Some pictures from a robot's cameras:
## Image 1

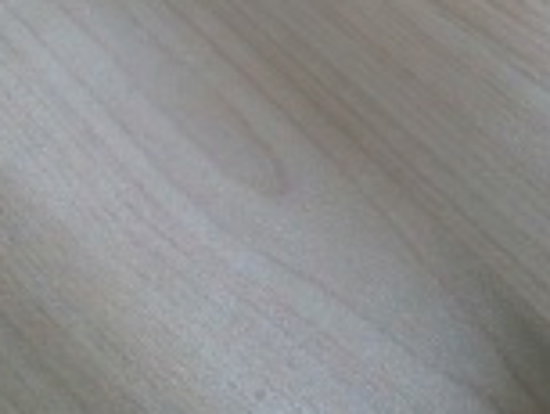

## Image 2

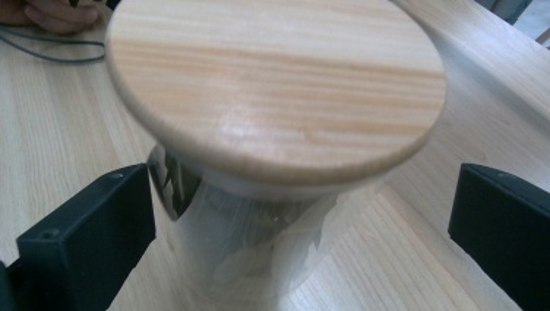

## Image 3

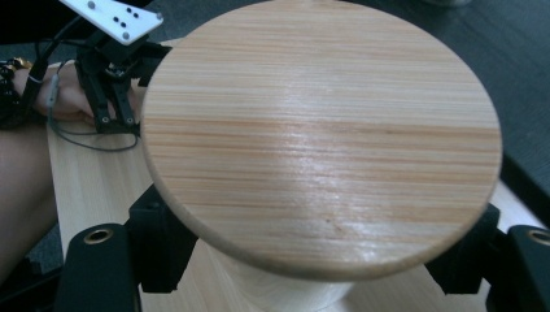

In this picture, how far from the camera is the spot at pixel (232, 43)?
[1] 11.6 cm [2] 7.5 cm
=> [2] 7.5 cm
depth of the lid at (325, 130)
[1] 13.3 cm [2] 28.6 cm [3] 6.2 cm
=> [3] 6.2 cm
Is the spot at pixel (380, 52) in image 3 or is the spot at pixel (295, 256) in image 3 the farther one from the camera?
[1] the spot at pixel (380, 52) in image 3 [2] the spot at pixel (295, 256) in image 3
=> [1] the spot at pixel (380, 52) in image 3
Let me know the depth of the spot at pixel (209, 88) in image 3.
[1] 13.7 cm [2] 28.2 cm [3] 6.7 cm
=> [3] 6.7 cm
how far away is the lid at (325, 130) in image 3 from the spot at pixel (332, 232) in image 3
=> 2.2 cm
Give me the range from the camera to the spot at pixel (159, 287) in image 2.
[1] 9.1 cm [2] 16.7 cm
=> [2] 16.7 cm
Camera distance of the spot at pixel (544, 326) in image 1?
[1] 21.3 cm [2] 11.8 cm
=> [2] 11.8 cm
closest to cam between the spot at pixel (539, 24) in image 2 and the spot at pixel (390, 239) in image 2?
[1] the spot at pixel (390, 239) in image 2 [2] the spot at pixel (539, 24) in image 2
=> [1] the spot at pixel (390, 239) in image 2
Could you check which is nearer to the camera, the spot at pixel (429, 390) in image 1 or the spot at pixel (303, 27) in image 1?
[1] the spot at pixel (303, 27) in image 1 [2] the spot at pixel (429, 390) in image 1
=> [2] the spot at pixel (429, 390) in image 1
